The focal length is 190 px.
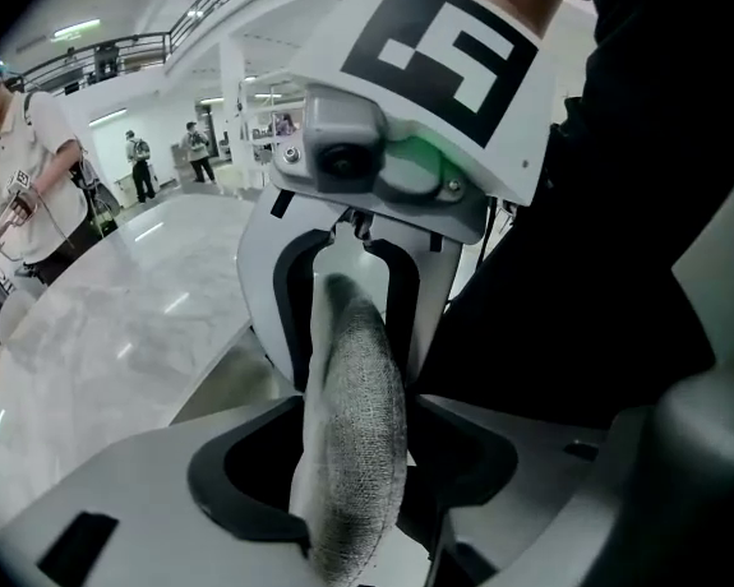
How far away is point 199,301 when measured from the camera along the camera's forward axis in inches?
7.89

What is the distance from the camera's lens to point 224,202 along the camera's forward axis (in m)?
0.38

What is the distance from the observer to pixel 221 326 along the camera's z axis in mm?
187

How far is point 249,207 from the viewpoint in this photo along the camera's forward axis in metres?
0.36
